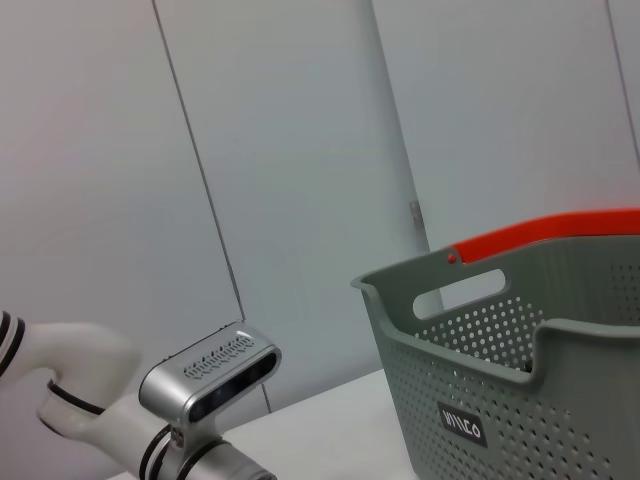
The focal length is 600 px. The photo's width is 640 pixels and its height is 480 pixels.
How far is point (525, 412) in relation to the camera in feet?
1.17

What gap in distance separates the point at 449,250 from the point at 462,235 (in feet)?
0.74

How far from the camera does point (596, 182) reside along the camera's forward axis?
61.8cm

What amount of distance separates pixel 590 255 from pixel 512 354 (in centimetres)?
12.8

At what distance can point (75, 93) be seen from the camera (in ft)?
2.56

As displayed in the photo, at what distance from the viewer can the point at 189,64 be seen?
82.4cm

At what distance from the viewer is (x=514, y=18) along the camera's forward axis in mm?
663

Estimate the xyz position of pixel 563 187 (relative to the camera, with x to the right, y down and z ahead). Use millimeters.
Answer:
(256, -58, 659)

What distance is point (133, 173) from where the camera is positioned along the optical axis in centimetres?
80.7

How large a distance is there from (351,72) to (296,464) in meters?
0.55

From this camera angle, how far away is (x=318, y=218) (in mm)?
893

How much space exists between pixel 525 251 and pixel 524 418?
0.31 meters

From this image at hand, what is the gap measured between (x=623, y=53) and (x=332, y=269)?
0.48m

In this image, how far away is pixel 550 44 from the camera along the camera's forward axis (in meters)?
0.63

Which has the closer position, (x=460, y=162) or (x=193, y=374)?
(x=193, y=374)

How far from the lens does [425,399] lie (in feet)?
1.57

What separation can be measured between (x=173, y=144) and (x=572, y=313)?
0.54 metres

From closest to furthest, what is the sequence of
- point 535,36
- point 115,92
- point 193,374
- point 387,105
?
point 193,374
point 535,36
point 115,92
point 387,105

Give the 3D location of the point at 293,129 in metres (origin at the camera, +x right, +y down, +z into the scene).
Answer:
(-0.047, -0.162, 0.874)

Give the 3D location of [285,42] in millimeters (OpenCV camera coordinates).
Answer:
(-58, -283, 864)

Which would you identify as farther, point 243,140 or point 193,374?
point 243,140

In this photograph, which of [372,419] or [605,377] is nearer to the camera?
[605,377]

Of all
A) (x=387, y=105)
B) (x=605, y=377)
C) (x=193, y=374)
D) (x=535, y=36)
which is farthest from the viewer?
(x=387, y=105)
